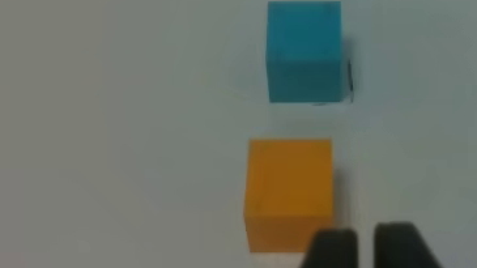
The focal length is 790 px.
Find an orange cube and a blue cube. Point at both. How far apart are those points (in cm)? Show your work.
Orange cube: pixel (288, 194), depth: about 36.5 cm
Blue cube: pixel (305, 51), depth: about 41.6 cm
Gap in the image plane: about 6.7 cm
Depth gap = 41.6 - 36.5 = 5.1 cm
Straight-line distance = sqrt(gap in the image plane^2 + depth gap^2) = sqrt(6.7^2 + 5.1^2) = 8.4 cm
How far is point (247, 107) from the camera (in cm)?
44.0
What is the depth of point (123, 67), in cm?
45.6
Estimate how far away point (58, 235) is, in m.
0.39
